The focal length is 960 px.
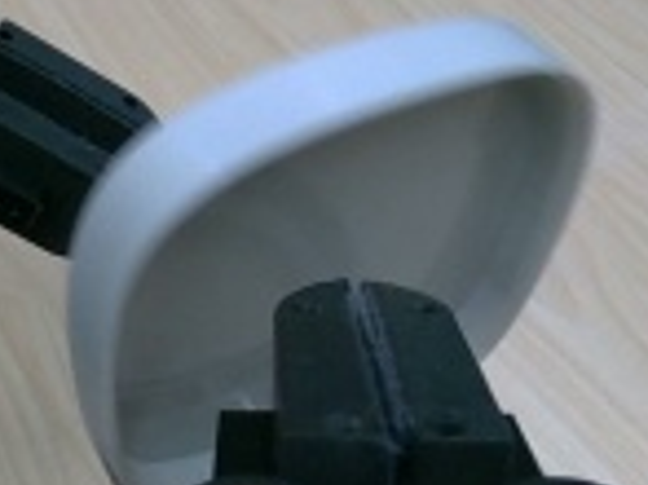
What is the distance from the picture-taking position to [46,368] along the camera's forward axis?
0.934ft

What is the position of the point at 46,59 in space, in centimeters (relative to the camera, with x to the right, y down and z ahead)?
(-5.3, -3.5, 18.2)

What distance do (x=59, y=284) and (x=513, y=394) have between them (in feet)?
0.489

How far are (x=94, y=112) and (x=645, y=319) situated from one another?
0.217 meters

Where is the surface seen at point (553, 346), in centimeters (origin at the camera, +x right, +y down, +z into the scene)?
(7.4, 3.4, 31.5)

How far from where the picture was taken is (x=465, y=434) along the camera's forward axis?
0.247 ft

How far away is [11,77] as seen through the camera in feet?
0.587

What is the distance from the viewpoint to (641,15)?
456 mm

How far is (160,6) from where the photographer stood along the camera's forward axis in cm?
41.8

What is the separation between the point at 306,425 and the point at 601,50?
38.9 centimetres

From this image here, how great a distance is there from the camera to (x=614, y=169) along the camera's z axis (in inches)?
14.94

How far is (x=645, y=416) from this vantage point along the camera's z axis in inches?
11.84

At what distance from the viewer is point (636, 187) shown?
0.374m

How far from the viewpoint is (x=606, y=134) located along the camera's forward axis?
0.394 metres

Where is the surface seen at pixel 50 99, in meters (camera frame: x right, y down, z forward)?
(-0.052, -0.027, 0.181)

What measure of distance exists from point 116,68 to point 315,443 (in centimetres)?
33.1

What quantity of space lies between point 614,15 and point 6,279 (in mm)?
301
